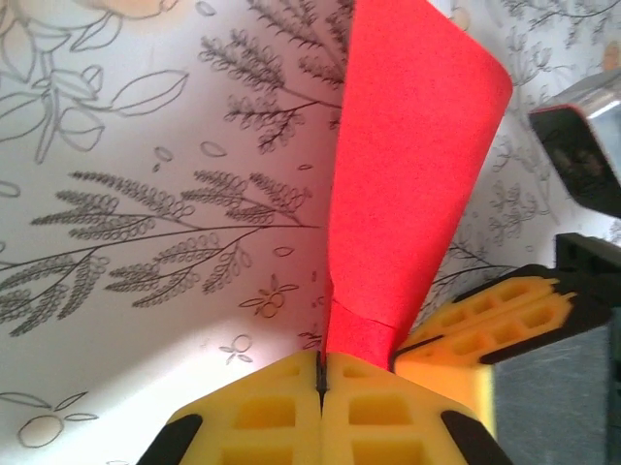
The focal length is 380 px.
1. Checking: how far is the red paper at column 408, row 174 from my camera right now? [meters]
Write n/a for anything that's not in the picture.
0.135 m
